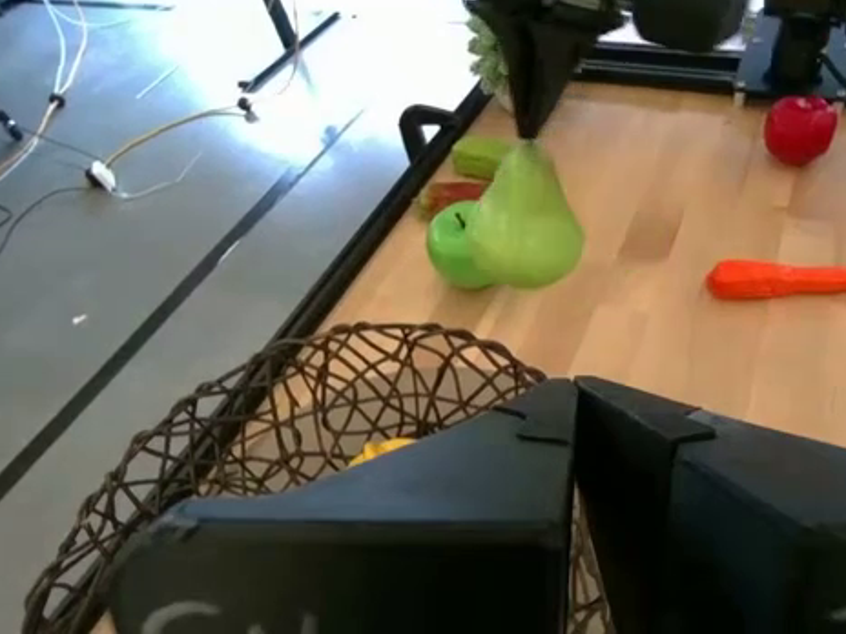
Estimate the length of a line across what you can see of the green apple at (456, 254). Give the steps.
Actual size ≈ 8.1 cm
Edge pixels: (448, 208), (463, 289)
Apparent size = sqrt((463 - 448)^2 + (289 - 208)^2) = 82 px
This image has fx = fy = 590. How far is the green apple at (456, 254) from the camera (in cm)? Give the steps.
Depth = focal length * actual size / apparent size = 590 * 8.1 / 82 = 58.3 cm
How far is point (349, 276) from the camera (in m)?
0.607
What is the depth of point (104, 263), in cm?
213.5
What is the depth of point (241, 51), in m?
3.278
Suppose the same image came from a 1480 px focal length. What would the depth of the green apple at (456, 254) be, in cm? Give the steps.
Depth = focal length * actual size / apparent size = 1480 * 8.1 / 82 = 146.2 cm
